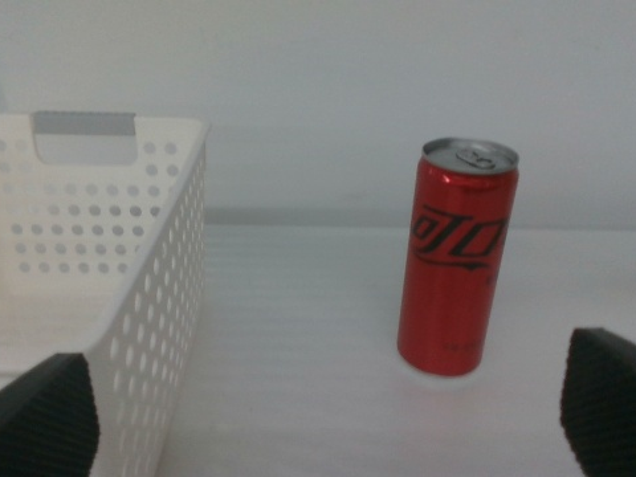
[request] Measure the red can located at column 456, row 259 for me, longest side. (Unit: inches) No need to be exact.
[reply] 6 inches
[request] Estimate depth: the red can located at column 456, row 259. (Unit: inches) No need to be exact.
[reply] 13 inches
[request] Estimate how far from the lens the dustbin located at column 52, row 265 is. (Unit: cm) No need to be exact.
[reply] 46 centimeters
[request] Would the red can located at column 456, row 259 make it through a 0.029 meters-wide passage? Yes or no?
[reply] No
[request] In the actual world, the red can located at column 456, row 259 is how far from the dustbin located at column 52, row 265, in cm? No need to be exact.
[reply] 30 centimeters
